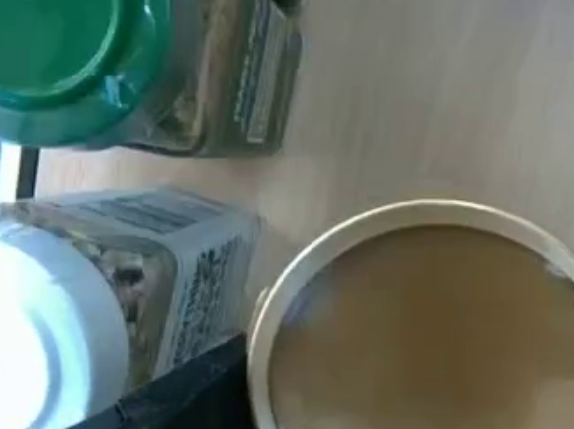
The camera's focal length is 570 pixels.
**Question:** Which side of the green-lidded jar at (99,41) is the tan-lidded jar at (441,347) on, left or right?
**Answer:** Right

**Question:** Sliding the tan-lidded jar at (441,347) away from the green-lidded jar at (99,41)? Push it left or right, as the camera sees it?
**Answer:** Right

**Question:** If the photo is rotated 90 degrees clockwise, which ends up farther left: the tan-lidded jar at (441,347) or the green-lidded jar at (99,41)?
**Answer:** The tan-lidded jar

